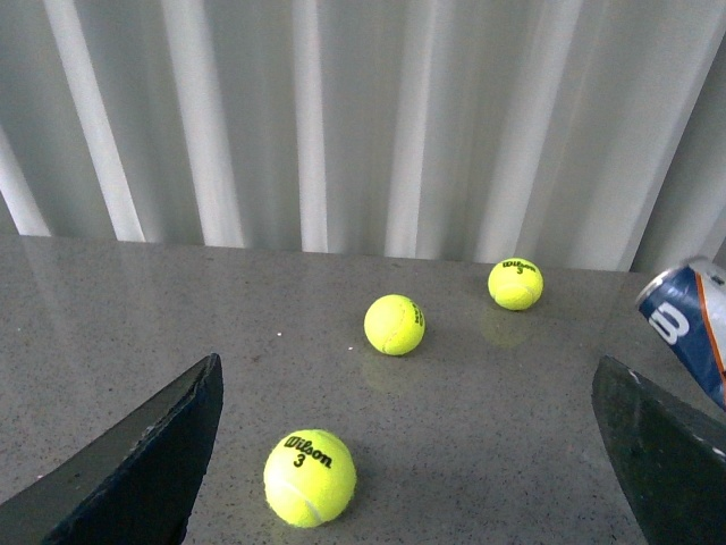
To remove the can located at (682, 301) from the shot by discarding one half, right or left, which half goes? Format: JSON
Answer:
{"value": "right"}
Split the photo with one vertical cut so the can located at (682, 301) and the Wilson ball located at (394, 324) land in different parts: is the can located at (682, 301) in the right or left part? Format: JSON
Answer:
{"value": "right"}
